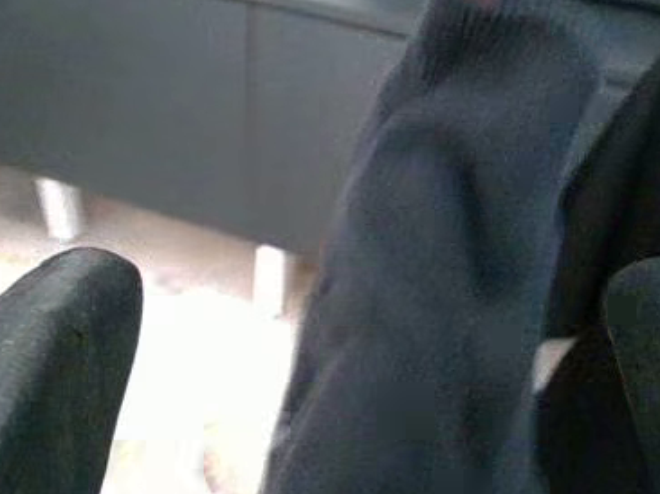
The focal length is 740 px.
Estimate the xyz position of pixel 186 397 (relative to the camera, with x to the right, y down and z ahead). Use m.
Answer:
(-0.183, 0.193, 0.930)

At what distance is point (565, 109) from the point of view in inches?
3.93

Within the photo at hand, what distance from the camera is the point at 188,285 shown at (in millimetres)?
1077

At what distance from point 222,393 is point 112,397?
873 millimetres

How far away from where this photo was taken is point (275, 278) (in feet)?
3.162

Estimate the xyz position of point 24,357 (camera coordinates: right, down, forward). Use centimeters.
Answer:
(-2.9, 1.0, 6.8)

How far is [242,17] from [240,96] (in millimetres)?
86

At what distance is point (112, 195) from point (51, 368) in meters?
0.882

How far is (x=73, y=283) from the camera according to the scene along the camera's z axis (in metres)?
0.085

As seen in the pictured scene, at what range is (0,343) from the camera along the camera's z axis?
0.070m

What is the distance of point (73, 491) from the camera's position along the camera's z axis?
0.074 meters

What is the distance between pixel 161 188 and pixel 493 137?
0.810 m

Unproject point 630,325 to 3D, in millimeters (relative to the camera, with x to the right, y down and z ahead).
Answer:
(39, 10, 96)

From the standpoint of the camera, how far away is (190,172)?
2.772 ft

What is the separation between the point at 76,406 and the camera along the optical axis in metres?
0.074

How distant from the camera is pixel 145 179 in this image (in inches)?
34.51

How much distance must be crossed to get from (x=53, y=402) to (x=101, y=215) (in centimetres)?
117.8

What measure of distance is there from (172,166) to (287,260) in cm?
20.6
